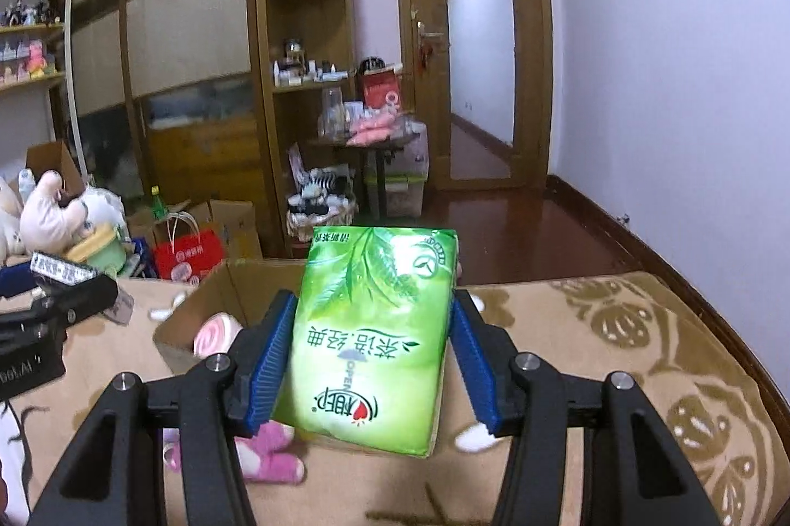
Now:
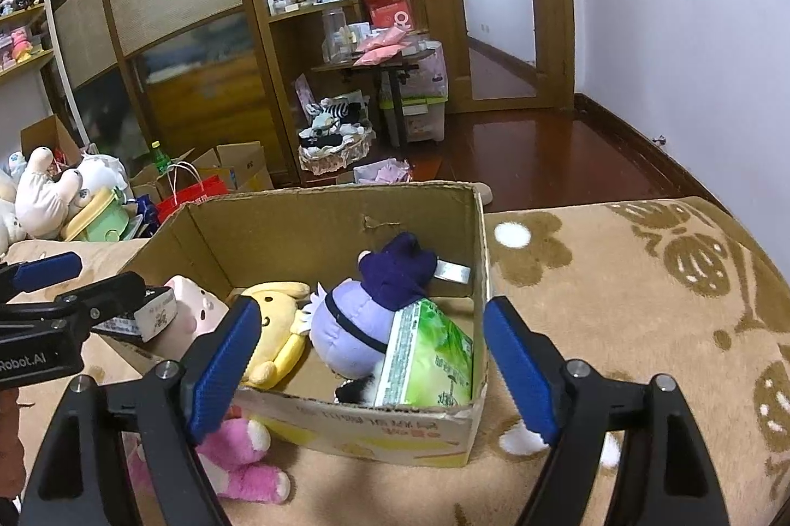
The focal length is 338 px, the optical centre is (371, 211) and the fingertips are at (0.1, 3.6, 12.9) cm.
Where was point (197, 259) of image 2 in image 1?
[230, 307]
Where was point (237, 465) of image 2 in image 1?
[268, 451]
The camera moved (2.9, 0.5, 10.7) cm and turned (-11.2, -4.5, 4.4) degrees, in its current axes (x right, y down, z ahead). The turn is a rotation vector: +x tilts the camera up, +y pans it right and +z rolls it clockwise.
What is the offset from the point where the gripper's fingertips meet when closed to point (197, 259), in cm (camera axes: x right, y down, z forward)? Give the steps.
Same point in image 1: (230, 307)
Lens distortion: large, but it mostly cancels out here
Corrected for the turn = (230, 307) rotated by (11.2, 4.5, -4.4) degrees = (270, 246)
Shift in x = 270 - 197 = 73 px
Pixels from centre = 270 - 371 = -101 px
Depth = (focal length × move right - pixels from centre × move ahead) / shift = (338 × 2.9 - (-101) × 10.7) / 73 = (980.2 - (-1080.7)) / 73 = 2060.9 / 73 = 28.2 cm
Right of the camera ≈ -16.2 cm
Down from the camera ≈ 4.5 cm
From the fingertips = (right, down, depth) - fingertips = (-16.2, 4.5, 28.2) - (0.1, 3.6, 12.9) = (-16.3, 0.9, 15.3) cm
Between the fingers? no
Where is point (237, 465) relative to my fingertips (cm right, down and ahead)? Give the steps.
Same point in image 1: (268, 451)
Lens distortion: large, but it mostly cancels out here
Corrected for the turn = (268, 451) rotated by (11.2, 4.5, -4.4) degrees = (320, 365)
Shift in y = 365 - 465 = -100 px
Pixels from centre = 365 - 211 = 154 px
Depth = (focal length × move down - pixels from centre × move ahead) / shift = (338 × 0.5 - 154 × 10.7) / (-100) = (169 - 1647.8) / (-100) = -1478.8 / (-100) = 14.8 cm
Right of the camera ≈ -8.1 cm
Down from the camera ≈ 15.3 cm
From the fingertips = (right, down, depth) - fingertips = (-8.1, 15.3, 14.8) - (0.1, 3.6, 12.9) = (-8.2, 11.7, 1.9) cm
Between the fingers? no
